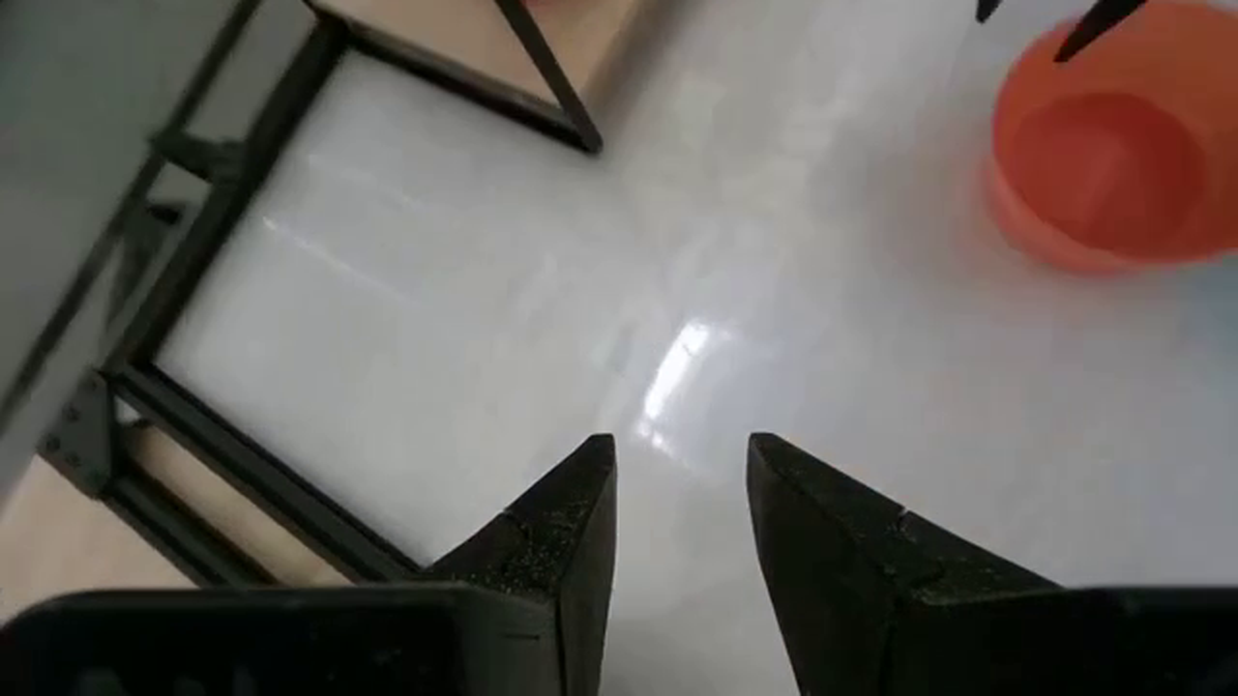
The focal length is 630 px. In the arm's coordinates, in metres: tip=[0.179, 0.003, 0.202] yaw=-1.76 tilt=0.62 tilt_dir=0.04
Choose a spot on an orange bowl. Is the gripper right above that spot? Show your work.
Orange bowl: pixel (1111, 165)
Spot straight below the gripper: (715, 496)
Error right in the picture ≈ 0.195 m
Error up in the picture ≈ 0.152 m
Picture right, in the arm's axes = (cos(yaw), sin(yaw)) = (cos(-1.76), sin(-1.76)) = (-0.188, -0.982)
Picture up, in the arm's axes = (-sin(yaw), cos(yaw)) = (0.982, -0.188)
Move = error right × picture right + error up × picture up = 0.195 × (-0.188, -0.982) + 0.152 × (0.982, -0.188) = (0.113, -0.220) m
Goal = tip + move = (0.179, 0.003) + (0.113, -0.220) = (0.292, -0.217) m
Length of the move = √(0.113² + (-0.220)²) = 0.247 m
Lined up (within 0.02 m)? 0.247 ≥ 0.02, so no
